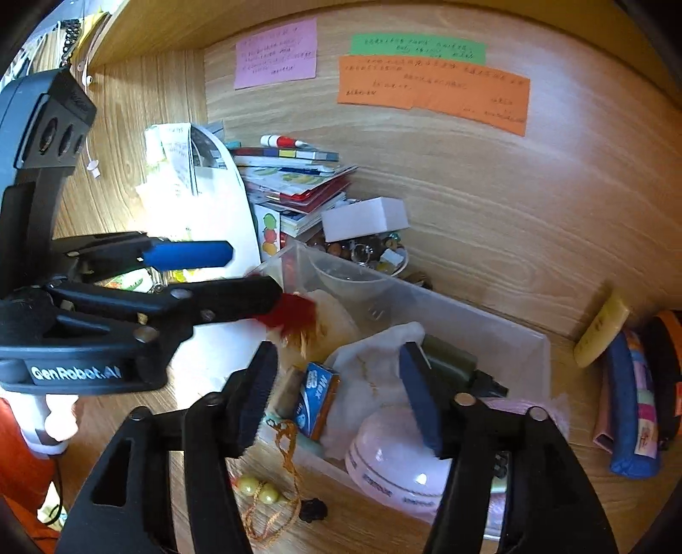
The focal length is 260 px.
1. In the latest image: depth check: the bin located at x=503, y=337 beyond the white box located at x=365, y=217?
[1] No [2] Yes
1
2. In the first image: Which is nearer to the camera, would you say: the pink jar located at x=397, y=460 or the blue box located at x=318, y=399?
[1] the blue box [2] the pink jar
2
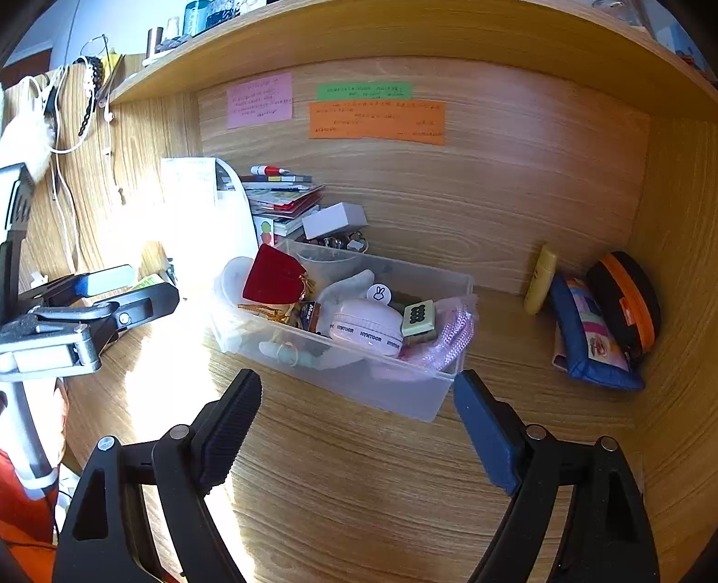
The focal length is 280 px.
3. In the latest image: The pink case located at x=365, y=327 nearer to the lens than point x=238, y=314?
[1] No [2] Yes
2
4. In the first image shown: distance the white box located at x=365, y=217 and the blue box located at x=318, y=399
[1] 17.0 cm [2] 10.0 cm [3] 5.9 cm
1
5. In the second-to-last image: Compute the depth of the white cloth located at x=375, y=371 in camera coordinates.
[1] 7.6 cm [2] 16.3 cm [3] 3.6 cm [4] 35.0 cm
2
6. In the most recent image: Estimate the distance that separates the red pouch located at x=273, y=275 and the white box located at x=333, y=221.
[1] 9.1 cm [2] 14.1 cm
2
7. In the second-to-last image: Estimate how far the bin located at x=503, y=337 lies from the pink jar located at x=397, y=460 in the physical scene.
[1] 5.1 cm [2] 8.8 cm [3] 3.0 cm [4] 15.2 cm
4
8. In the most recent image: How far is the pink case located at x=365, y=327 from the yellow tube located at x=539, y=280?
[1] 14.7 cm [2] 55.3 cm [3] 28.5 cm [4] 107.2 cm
3
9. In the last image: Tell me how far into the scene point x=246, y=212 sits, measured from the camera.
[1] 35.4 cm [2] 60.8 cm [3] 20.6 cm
1
